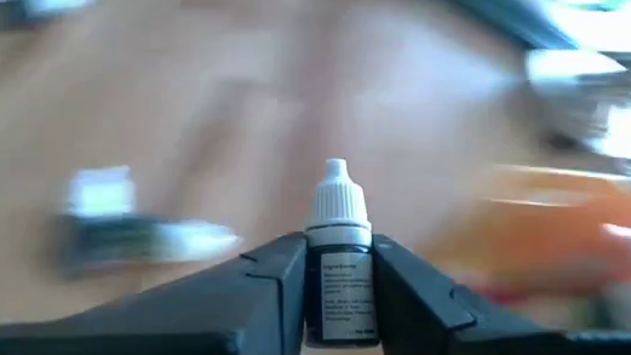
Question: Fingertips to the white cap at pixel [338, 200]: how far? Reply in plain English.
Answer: The separation between the fingertips and the white cap at pixel [338, 200] measures 17 millimetres.

